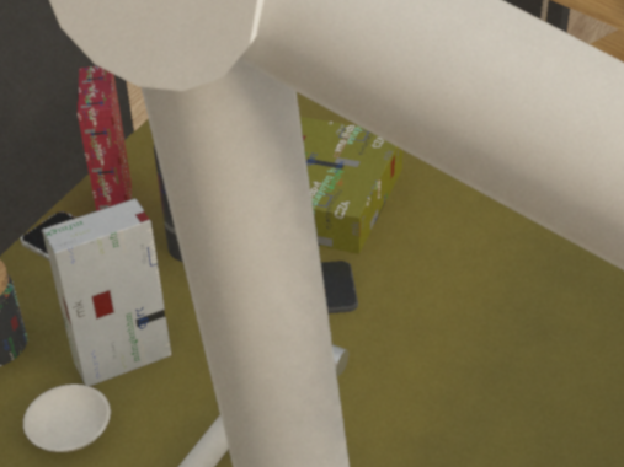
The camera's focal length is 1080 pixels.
Operator: The bowl at pixel column 67, row 418: less than 70 centimeters from camera?
A: No
B: Yes
Robot: A
Operator: Let me check the distance from the bowl at pixel column 67, row 418 to the box at pixel column 108, row 290.
A: 27.4 centimeters
B: 13.4 centimeters
C: 55.8 centimeters
D: 113.9 centimeters
Robot: B
Operator: What depth would a depth sensor at the camera report for point column 360, row 360?
A: 437.3 centimeters
B: 107.5 centimeters
C: 881.9 centimeters
D: 216.9 centimeters
Robot: B
Operator: 300 centimeters: is point column 374, row 138 farther than that from the camera?
A: Yes
B: No
Robot: B
Operator: Distance, point column 74, row 429 to point column 351, row 231?
A: 37.3 centimeters
B: 19.0 centimeters
Robot: A
Operator: I wonder if point column 47, row 284 is further away from the camera than the box at pixel column 108, row 290.
A: Yes
B: No
Robot: A
Operator: Which one is more distant from the lens: point column 74, row 429 or point column 351, row 231?
A: point column 74, row 429
B: point column 351, row 231
Robot: B
Operator: Does point column 266, row 268 appear closer to the camera than point column 495, row 193 in this picture?
A: Yes
B: No
Robot: B
